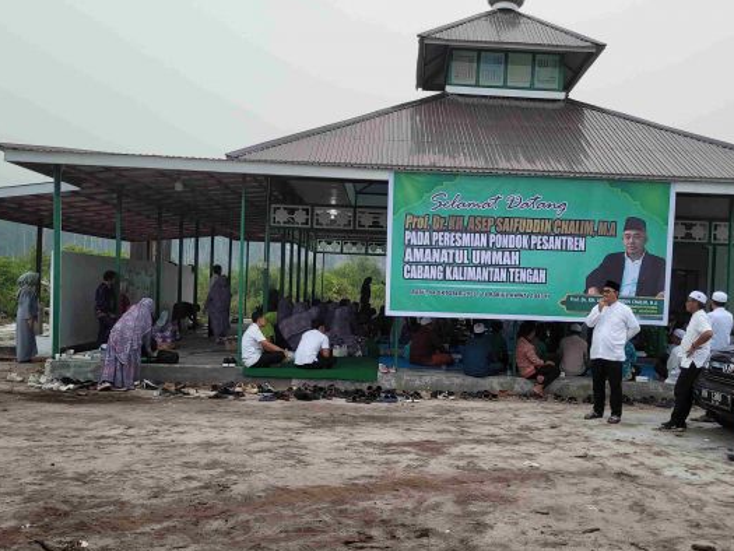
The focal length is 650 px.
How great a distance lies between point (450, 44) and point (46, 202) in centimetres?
996

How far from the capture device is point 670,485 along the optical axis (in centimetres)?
544

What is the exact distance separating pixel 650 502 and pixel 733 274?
14.1 metres

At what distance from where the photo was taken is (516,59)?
1594cm

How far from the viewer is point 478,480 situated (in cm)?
548

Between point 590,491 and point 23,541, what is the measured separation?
412cm

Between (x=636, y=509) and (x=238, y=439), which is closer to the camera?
(x=636, y=509)

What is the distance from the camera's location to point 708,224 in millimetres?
11954

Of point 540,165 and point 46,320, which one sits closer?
point 540,165

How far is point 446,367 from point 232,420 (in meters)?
4.60

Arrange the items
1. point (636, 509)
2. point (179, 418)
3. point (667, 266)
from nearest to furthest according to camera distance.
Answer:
1. point (636, 509)
2. point (179, 418)
3. point (667, 266)

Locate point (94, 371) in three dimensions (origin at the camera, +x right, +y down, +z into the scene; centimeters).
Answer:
(-434, 153, 1047)

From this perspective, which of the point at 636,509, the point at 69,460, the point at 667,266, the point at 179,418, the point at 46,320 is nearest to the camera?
the point at 636,509

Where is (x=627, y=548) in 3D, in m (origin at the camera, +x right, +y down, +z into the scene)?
(1.65, 1.73, 4.01)

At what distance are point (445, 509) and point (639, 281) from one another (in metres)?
7.27

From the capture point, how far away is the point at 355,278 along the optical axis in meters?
42.4

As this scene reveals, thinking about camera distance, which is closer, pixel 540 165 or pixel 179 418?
pixel 179 418

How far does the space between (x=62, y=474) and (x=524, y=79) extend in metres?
13.8

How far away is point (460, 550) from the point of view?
12.9 feet

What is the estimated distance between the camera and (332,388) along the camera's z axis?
10.3 metres

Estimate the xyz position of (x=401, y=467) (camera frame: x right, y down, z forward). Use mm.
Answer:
(318, 1741, 5832)

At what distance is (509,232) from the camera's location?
10.6 m

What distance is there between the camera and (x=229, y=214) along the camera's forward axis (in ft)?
58.1
